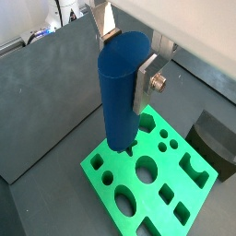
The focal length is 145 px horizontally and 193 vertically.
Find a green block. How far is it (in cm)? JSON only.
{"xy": [152, 189], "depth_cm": 31.3}
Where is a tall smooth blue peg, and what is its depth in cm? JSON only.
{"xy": [120, 92], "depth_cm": 12.3}
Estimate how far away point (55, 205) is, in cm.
34.5
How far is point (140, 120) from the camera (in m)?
0.433
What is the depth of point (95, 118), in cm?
46.4
